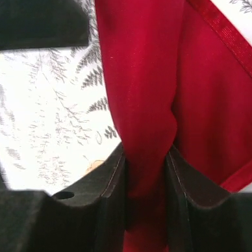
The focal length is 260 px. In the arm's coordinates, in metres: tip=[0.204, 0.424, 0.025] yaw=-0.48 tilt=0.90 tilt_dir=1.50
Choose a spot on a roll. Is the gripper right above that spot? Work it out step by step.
Roll: at (140, 54)
Spot straight below the gripper: (154, 145)
Error right in the picture: about 0.009 m (measured parallel to the ground, though from here the point appears left of the landing spot)
Error up in the picture: about 0.050 m
Picture right, in the arm's axes = (cos(yaw), sin(yaw)) = (cos(-0.48), sin(-0.48)) = (0.887, -0.462)
Picture up, in the arm's axes = (-sin(yaw), cos(yaw)) = (0.462, 0.887)
Move = error right * picture right + error up * picture up = 0.009 * (0.887, -0.462) + 0.050 * (0.462, 0.887) = (0.031, 0.040) m
Goal = tip + move = (0.204, 0.424) + (0.031, 0.040) = (0.235, 0.464) m
Length of the move = sqrt(0.031^2 + 0.040^2) = 0.051 m
Lined up (within 0.02 m)? 0.051 >= 0.02, so no
